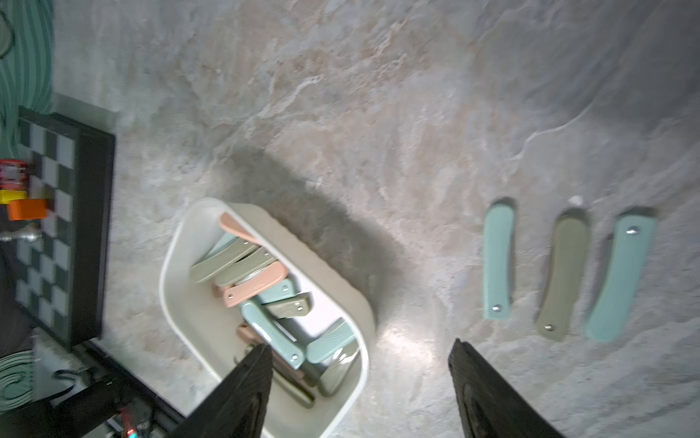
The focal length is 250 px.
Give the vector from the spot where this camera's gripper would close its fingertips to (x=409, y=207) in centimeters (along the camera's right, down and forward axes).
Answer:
(5.4, -5.9, 15.1)

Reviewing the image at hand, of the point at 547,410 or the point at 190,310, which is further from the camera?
the point at 190,310

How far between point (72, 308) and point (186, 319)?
0.276 meters

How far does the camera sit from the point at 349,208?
266 millimetres

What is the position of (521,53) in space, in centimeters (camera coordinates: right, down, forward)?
(13.8, -12.6, 20.4)

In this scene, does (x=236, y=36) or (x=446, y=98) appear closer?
(x=446, y=98)

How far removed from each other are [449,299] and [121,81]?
513 mm

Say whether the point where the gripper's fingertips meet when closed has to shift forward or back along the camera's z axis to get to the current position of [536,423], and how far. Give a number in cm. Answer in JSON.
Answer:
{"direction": "back", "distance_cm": 3.5}

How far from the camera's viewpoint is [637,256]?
7.64 inches

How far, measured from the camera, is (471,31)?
0.702 ft

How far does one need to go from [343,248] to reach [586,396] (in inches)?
9.87

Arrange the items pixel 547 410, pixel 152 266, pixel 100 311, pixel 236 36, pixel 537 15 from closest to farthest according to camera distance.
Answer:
pixel 537 15 → pixel 547 410 → pixel 236 36 → pixel 152 266 → pixel 100 311

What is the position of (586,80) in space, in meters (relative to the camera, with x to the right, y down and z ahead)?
(0.182, -0.100, 0.193)

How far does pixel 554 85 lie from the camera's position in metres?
0.200

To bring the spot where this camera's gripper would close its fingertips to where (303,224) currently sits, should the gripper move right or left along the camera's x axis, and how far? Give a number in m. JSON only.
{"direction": "left", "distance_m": 0.060}

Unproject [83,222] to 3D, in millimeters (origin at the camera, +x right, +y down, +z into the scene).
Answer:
(-419, 9, 378)

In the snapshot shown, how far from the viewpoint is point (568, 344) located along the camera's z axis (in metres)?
0.215

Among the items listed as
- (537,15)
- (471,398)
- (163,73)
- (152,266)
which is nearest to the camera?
(471,398)

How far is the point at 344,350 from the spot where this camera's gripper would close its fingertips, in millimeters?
206

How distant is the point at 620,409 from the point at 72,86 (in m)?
0.779

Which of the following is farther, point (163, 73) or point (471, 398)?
point (163, 73)

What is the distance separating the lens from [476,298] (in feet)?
0.771

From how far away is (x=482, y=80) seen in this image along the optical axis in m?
0.216

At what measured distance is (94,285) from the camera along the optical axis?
41.3cm

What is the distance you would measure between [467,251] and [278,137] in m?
0.232

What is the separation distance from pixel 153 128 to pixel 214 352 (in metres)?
0.295

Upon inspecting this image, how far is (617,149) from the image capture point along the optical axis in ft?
0.628
